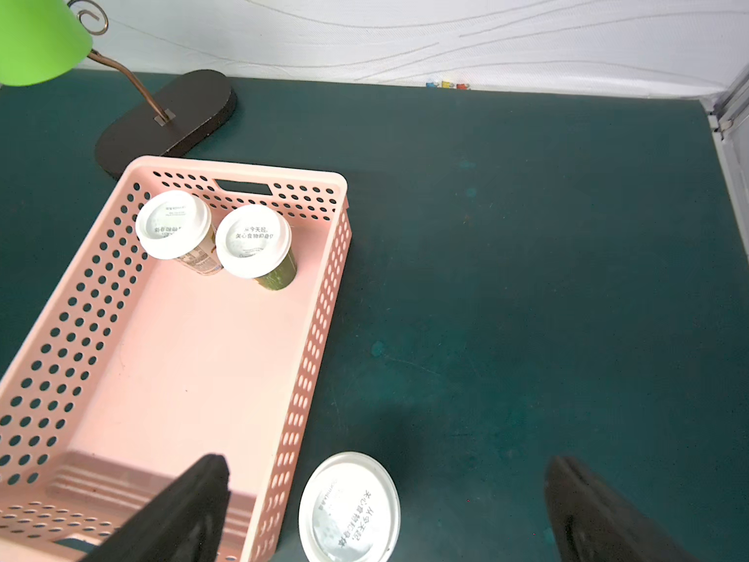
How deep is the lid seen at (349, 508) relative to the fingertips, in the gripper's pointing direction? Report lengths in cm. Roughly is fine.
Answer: approximately 8 cm
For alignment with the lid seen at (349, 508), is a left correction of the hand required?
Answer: yes
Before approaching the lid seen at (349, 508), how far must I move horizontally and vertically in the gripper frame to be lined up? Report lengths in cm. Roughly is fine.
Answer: 2 cm left and 14 cm down
